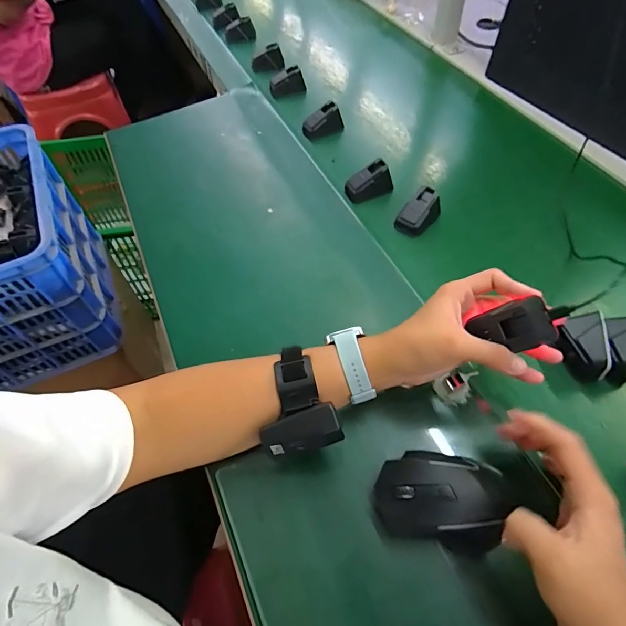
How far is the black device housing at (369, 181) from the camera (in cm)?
59.5
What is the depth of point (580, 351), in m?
0.41
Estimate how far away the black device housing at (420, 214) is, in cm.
55.3
